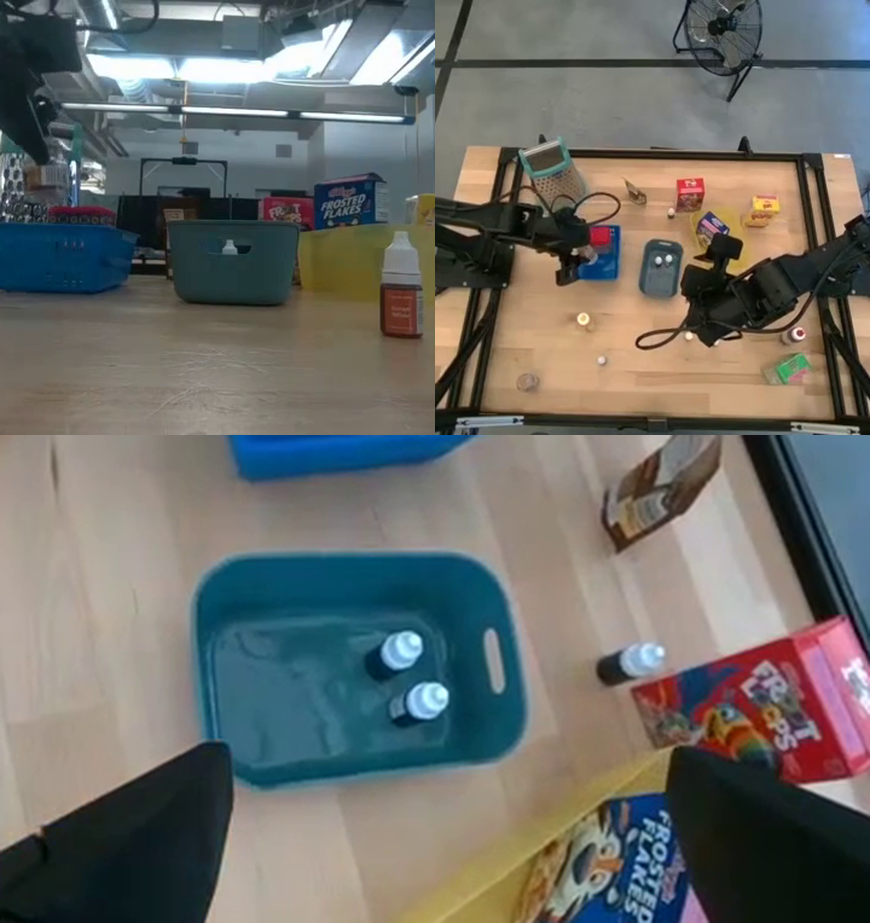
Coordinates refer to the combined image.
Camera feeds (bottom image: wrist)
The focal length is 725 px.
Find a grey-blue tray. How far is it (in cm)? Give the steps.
Position in the image: (265, 760)
Endpoints: (345, 553), (371, 773)
Span in pixels = √((371 - 345)² + (773 - 553)²) = 222 px
Physical span ≈ 11.4 cm
Distance = focal length × physical span / span in pixels = 725 × 11.4 / 222 = 37.2 cm
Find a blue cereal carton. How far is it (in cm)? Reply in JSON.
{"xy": [611, 870], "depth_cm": 32.9}
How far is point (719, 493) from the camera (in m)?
0.521
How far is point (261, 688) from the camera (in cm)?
36.6
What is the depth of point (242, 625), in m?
0.370
